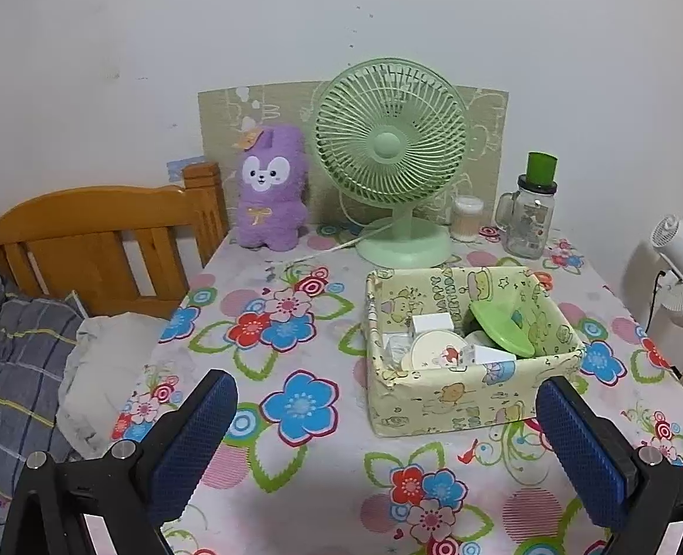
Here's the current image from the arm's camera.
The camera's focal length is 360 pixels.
Does the camera see the point at 511,47 at a greater distance than the point at 281,485? Yes or no?
yes
The point at 648,309 vs the point at 480,427: is the first one farther from the camera? Yes or no?
yes
Could you estimate how far the point at 668,300 is from the camera? Use inches. Number only.
23.4
Along the viewing direction, how far away is the point at 193,193? Use inches. Number only.
26.2
Depth reading at the point at 118,182? Use inches. Number only.
27.5
Give an estimate of the distance between the point at 480,427 and the point at 281,485. Use inches. Number only.
8.0
